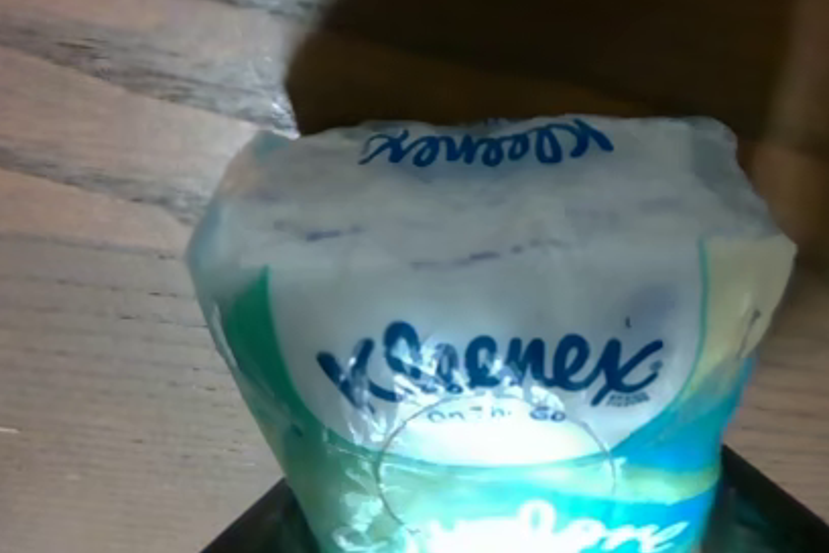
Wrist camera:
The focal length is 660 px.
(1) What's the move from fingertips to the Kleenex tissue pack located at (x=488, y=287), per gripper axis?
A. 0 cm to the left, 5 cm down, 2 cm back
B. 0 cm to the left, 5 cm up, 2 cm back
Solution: B
